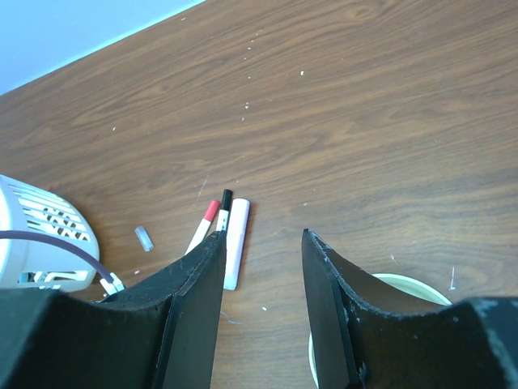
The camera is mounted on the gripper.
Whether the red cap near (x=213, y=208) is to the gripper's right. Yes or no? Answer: no
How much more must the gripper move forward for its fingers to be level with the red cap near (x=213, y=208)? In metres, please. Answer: 0.195 m
